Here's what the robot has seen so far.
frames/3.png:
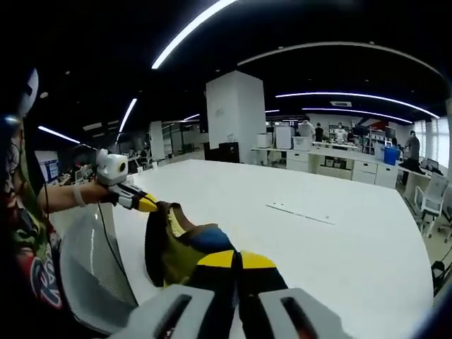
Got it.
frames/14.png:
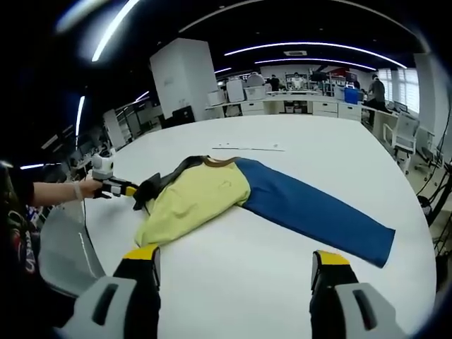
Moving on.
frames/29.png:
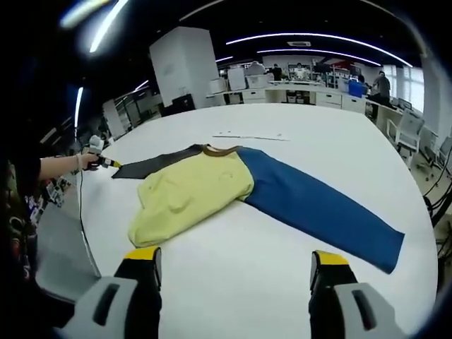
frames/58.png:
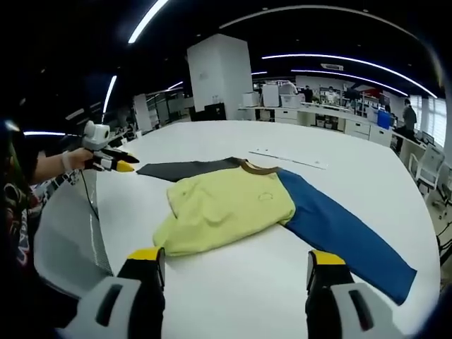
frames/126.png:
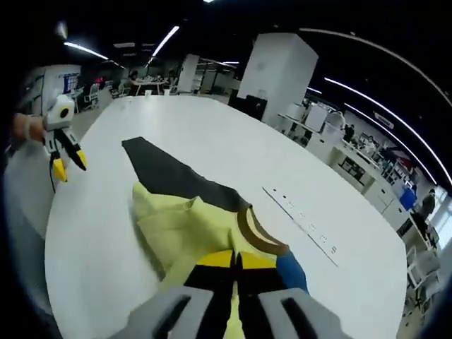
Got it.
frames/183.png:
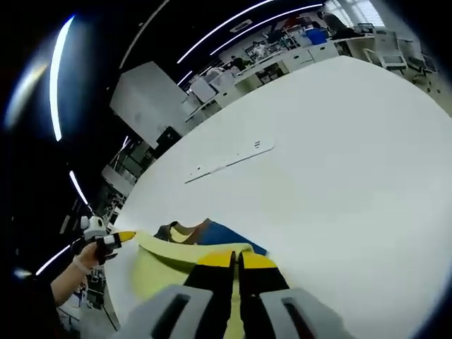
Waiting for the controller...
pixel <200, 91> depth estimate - 78.2 inches
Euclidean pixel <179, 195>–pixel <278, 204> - 12.5 inches
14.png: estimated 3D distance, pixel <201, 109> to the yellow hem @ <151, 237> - 117.3 inches
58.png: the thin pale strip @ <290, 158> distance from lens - 19.1 inches
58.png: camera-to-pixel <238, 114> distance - 113.5 inches
